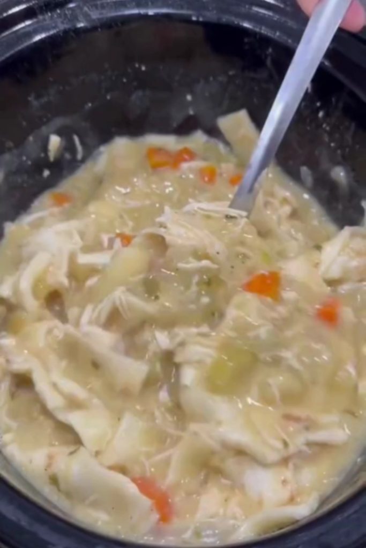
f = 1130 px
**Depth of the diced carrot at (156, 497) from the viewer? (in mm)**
Approximately 520 mm.

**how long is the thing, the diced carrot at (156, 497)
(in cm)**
Best guess, 2.4 cm.

